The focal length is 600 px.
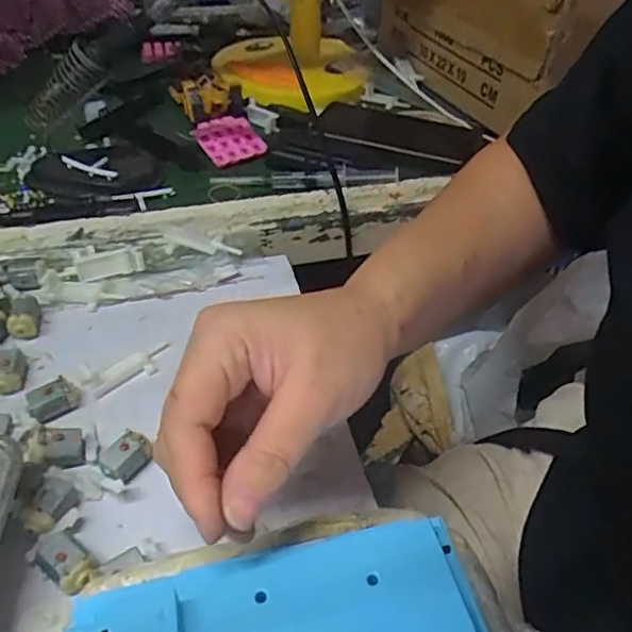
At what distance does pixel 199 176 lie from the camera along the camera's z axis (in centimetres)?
58.3

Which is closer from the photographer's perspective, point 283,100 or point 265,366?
point 265,366

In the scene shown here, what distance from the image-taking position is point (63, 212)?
1.668ft

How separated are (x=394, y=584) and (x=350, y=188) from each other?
37.7cm

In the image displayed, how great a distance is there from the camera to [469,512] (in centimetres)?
38.3

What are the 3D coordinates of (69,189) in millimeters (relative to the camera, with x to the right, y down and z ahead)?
(-220, -113, 534)

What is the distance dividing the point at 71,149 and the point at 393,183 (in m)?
0.30

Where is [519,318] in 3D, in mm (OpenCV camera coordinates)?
(176, 2, 518)

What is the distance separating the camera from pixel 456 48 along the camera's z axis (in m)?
0.66

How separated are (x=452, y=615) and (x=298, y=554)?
0.07 m

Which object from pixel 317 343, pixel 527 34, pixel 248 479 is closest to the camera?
pixel 248 479

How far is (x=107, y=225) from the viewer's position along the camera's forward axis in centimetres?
49.0

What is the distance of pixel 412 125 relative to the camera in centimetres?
65.5

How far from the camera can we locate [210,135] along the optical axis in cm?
59.9

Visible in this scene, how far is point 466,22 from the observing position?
63.0 cm

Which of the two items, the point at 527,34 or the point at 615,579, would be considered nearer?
the point at 615,579

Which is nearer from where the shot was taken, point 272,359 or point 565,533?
point 272,359

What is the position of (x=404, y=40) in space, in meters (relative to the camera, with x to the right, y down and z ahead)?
(0.112, -0.348, 0.757)

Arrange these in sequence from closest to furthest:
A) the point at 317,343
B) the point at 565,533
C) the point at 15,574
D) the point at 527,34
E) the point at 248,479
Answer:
1. the point at 248,479
2. the point at 317,343
3. the point at 15,574
4. the point at 565,533
5. the point at 527,34

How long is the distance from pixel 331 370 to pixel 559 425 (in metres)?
0.25

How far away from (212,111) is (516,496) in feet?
1.61

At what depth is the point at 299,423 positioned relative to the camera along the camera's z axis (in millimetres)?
230

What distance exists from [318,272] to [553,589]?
1.053 ft
